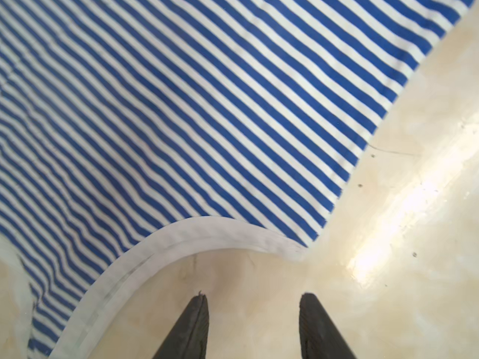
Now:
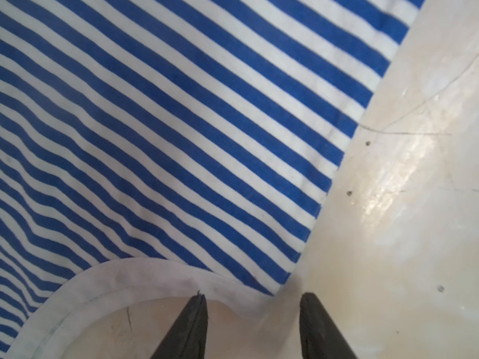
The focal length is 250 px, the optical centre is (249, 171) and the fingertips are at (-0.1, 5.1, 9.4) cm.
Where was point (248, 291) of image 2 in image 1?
[292, 243]
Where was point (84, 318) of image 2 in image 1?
[162, 260]
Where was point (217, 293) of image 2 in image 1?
[269, 245]
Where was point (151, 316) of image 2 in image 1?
[212, 264]
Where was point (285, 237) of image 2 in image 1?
[318, 208]
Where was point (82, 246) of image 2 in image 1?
[173, 206]
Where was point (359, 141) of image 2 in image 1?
[367, 154]
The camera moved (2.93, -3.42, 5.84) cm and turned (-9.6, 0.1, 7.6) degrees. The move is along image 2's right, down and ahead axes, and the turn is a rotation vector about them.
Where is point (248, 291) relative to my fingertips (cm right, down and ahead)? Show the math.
Same point in image 1: (292, 243)
Lens distortion: small
With the camera's turn undone = (292, 243) rotated by (9.6, -0.1, -7.6) degrees = (296, 193)
Disparity in y = 193 − 291 = -98 px
Pixels from centre = 193 − 171 = 22 px
Depth = (focal length × move down − pixels from centre × move ahead) ÷ disparity = (250 × (-3.42) − 22 × 5.84) ÷ (-98) = (-855 − 128.48) ÷ (-98) = -983.48 ÷ (-98) = 10.0 cm
Right of the camera ≈ 0.0 cm
Down from the camera ≈ 4.5 cm
Offset = (right, down, depth) − fingertips = (0.0, 4.5, 10.0) − (-0.1, 5.1, 9.4) = (0.1, -0.6, 0.6) cm
Between the fingers? maybe
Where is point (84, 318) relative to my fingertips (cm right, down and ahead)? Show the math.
Same point in image 1: (162, 260)
Lens distortion: small
With the camera's turn undone = (162, 260) rotated by (9.6, -0.1, -7.6) degrees = (175, 225)
Disparity in y = 225 − 318 = -93 px
Pixels from centre = 225 − 171 = 54 px
Depth = (focal length × move down − pixels from centre × move ahead) ÷ disparity = (250 × (-3.42) − 54 × 5.84) ÷ (-93) = (-855 − 315.36) ÷ (-93) = -1170.36 ÷ (-93) = 12.6 cm
Right of the camera ≈ -8.3 cm
Down from the camera ≈ 7.0 cm
Offset = (right, down, depth) − fingertips = (-8.3, 7.0, 12.6) − (-0.1, 5.1, 9.4) = (-8.2, 1.9, 3.2) cm
Between the fingers? no
